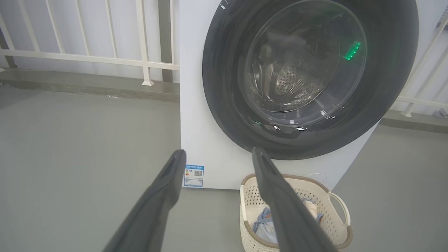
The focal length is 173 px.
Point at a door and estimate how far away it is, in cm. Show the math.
Location: (224, 80)
Edges: (202, 80), (405, 80)
Apparent span = 405 − 202 = 203 px
Actual span ≈ 47.2 cm
Depth = focal length × actual span ÷ apparent span = 173 × 47.2 ÷ 203 = 40.2 cm
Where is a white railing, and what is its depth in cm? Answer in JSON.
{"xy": [87, 57], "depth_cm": 108.7}
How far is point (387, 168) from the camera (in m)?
0.866
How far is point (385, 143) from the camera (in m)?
1.063
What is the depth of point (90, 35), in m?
1.038
